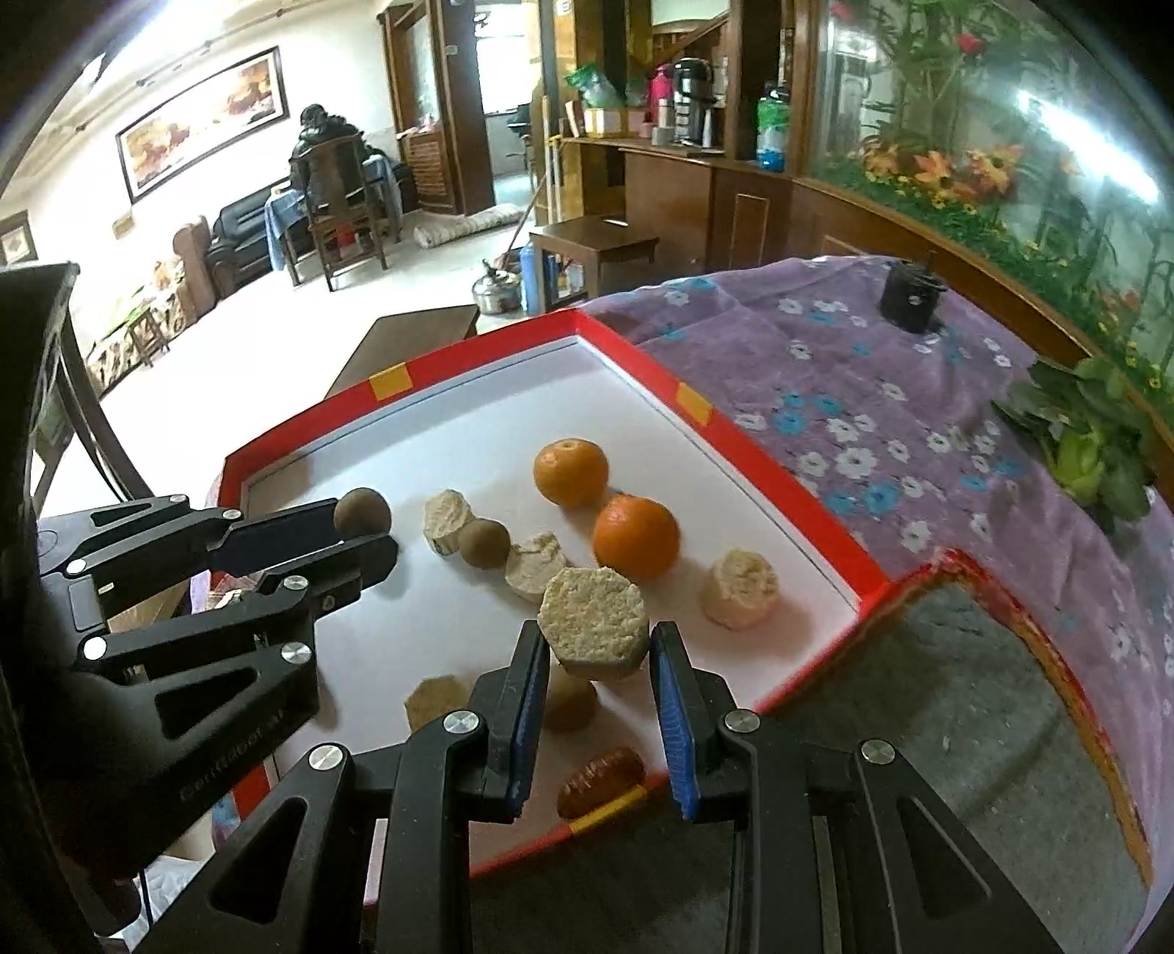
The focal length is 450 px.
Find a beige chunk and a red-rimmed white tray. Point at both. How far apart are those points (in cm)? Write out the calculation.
Beige chunk: at (593, 617), depth: about 10.7 cm
Red-rimmed white tray: at (467, 415), depth: about 25.7 cm
Offset in the image plane: about 11.4 cm
Depth offset = 25.7 - 10.7 = 15.0 cm
Straight-line distance = sqrt(offset in the image plane^2 + depth offset^2) = sqrt(11.4^2 + 15.0^2) = 18.8 cm
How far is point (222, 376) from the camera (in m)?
1.752
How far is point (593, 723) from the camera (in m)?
0.152
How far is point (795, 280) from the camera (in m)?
0.373
